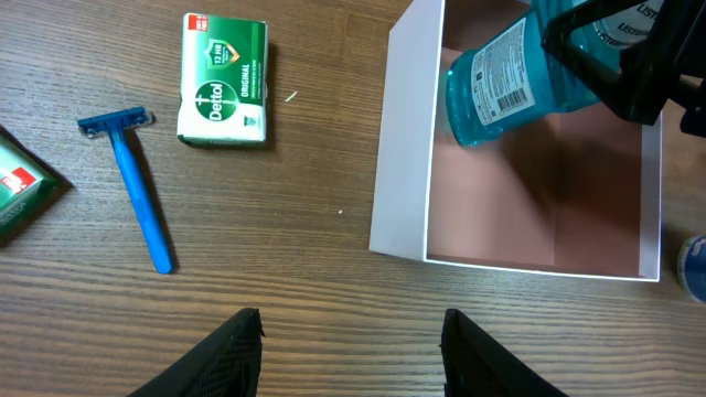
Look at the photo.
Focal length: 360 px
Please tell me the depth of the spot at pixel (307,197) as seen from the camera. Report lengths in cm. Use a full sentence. From the viewpoint of this photo, the spot at pixel (307,197) is 27.9 cm away.
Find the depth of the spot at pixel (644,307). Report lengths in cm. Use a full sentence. Relative to the camera, the spot at pixel (644,307) sits at a depth of 37.0 cm.
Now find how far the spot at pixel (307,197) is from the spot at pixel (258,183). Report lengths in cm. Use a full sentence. The real-world distance between the spot at pixel (258,183) and the spot at pixel (307,197) is approximately 3.8 cm.
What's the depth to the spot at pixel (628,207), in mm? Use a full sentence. The spot at pixel (628,207) is at a depth of 280 mm.
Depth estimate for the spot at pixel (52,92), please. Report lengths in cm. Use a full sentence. The range from the camera to the spot at pixel (52,92) is 23.6 cm.
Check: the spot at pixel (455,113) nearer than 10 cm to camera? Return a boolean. false
